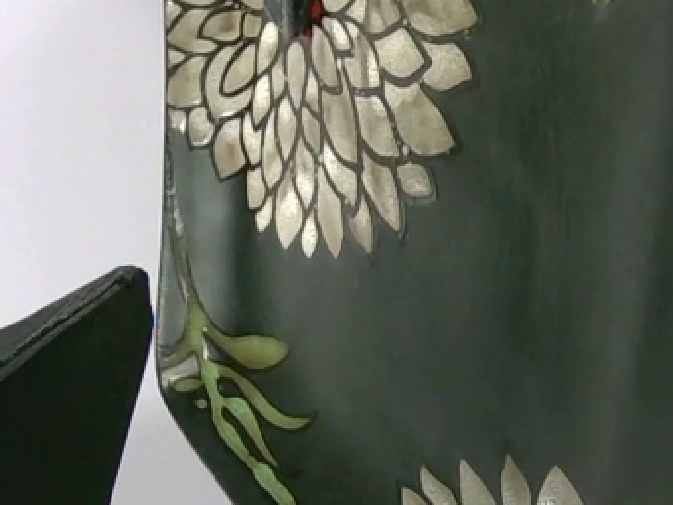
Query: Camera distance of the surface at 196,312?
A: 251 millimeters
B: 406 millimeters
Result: A
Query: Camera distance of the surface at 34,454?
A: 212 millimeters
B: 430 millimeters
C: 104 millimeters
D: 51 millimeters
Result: C
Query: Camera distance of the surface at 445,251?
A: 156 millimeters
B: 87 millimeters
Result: A
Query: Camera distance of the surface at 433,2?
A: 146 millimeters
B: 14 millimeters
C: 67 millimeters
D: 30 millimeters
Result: A
